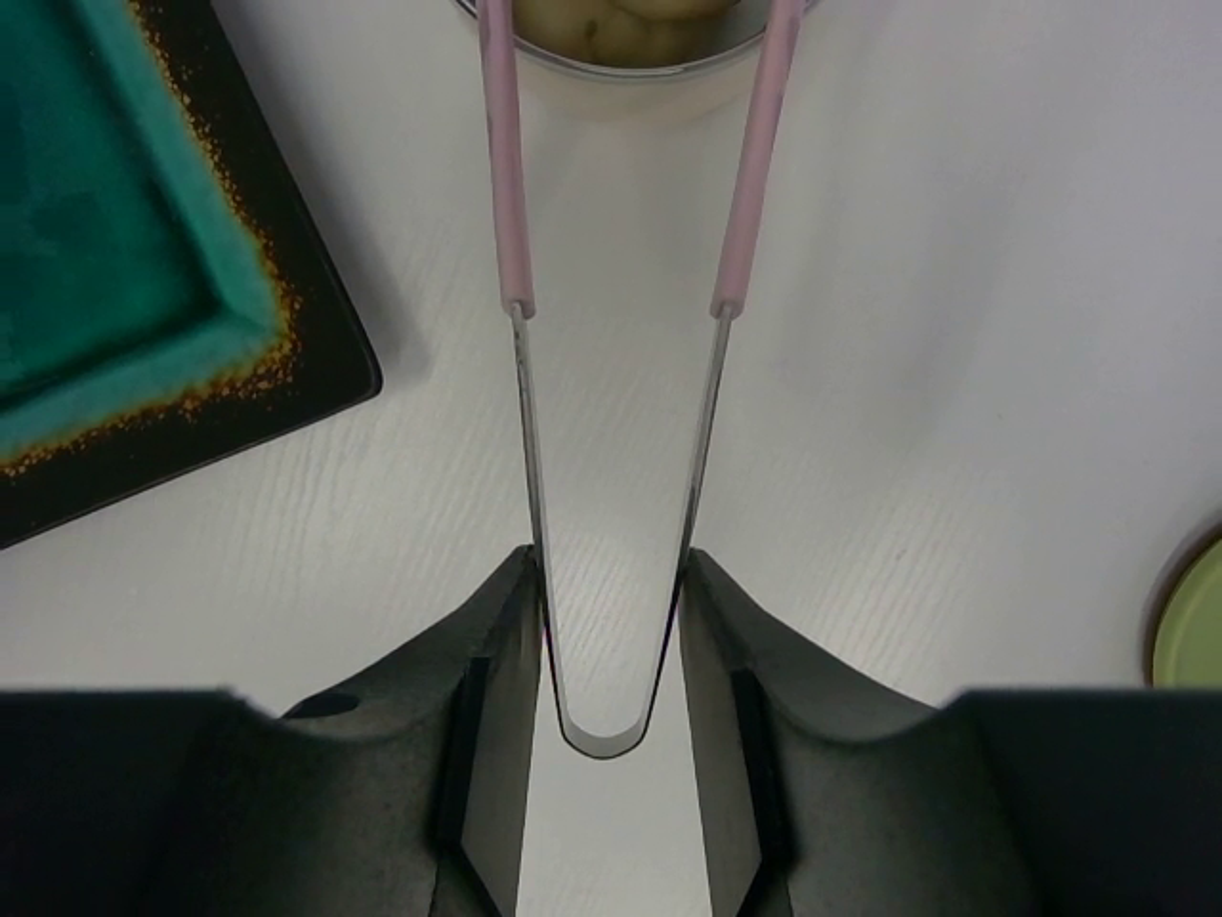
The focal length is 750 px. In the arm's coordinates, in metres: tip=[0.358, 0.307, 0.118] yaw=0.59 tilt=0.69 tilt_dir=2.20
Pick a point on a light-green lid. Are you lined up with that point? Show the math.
Light-green lid: at (1194, 612)
Going straight down, the gripper lands at: (622, 467)
Offset right in the picture ≈ 0.193 m
Offset up in the picture ≈ -0.049 m
Picture right, in the arm's axes = (cos(yaw), sin(yaw)) = (cos(0.59), sin(0.59)) = (0.831, 0.556)
Picture up, in the arm's axes = (-sin(yaw), cos(yaw)) = (-0.556, 0.831)
Move = offset right * picture right + offset up * picture up = 0.193 * (0.831, 0.556) + (-0.049) * (-0.556, 0.831) = (0.188, 0.067) m
Goal = tip + move = (0.358, 0.307) + (0.188, 0.067) = (0.546, 0.374) m
Distance to move = sqrt(0.188^2 + 0.067^2) = 0.200 m
Lined up (within 0.02 m)? 0.200 >= 0.02, so no
